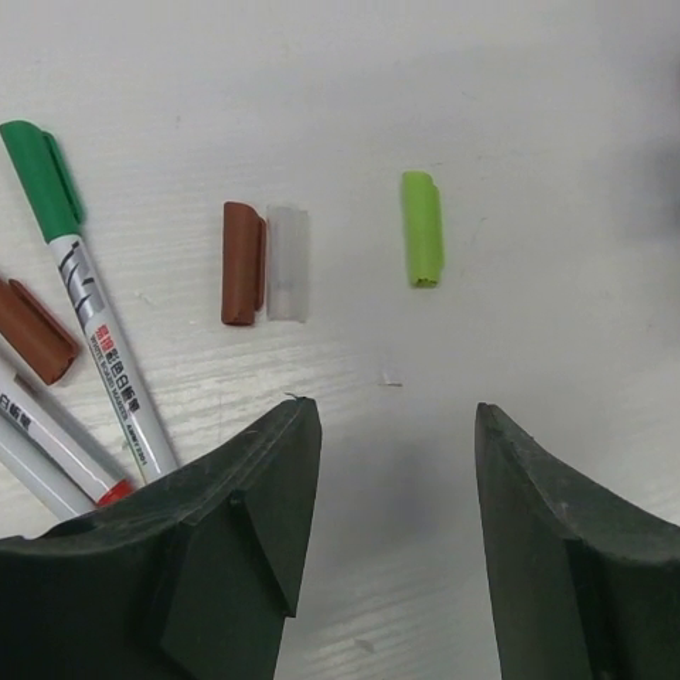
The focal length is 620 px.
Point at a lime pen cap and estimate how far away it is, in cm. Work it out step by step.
Location: (424, 228)
Opposite edges: (418, 170), (427, 288)
Span in pixels = sqrt((427 - 418)**2 + (288 - 170)**2) = 118 px
Physical span ~ 4.4 cm
Distance = focal length * physical span / span in pixels = 620 * 4.4 / 118 = 23.1 cm
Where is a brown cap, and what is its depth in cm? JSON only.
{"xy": [242, 261], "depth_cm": 20.7}
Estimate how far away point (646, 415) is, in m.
0.241
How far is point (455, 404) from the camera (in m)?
0.225
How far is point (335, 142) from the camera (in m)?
0.230
